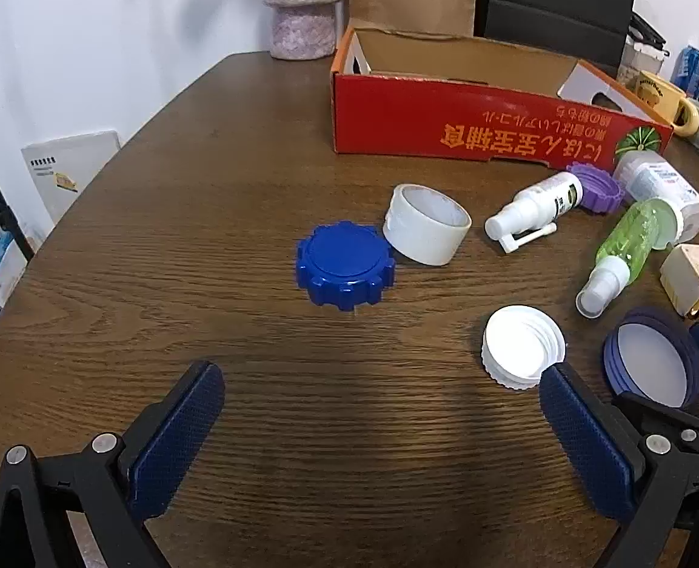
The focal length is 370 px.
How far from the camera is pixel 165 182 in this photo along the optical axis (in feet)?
0.903

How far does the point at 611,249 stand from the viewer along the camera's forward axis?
18.4 centimetres

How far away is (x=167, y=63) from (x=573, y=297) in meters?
0.787

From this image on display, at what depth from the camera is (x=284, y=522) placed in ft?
0.403

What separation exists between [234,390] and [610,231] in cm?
27.6

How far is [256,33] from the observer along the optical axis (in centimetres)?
55.3

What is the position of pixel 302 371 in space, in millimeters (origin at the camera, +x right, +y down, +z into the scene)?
(-22, 40, 169)

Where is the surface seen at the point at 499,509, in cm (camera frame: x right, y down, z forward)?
(5.8, 9.3, 12.2)

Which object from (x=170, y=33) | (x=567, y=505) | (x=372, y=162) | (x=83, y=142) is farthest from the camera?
(x=83, y=142)

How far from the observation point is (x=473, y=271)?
208mm

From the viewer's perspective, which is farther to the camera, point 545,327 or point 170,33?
point 170,33

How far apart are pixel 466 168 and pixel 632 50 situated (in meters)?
0.492

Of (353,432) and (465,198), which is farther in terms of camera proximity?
(465,198)

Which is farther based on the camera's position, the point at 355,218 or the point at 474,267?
the point at 355,218

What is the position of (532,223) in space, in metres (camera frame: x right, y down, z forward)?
(0.116, -0.037, 0.216)

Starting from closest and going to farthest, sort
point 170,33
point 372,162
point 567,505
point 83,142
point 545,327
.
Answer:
point 567,505
point 545,327
point 372,162
point 170,33
point 83,142

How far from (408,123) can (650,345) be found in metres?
0.233

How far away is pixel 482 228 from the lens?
23.4 cm

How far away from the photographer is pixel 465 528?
0.119m

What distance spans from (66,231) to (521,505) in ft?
1.135

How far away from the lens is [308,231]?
0.232m

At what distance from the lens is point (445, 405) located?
0.156m

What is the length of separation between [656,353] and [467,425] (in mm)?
128
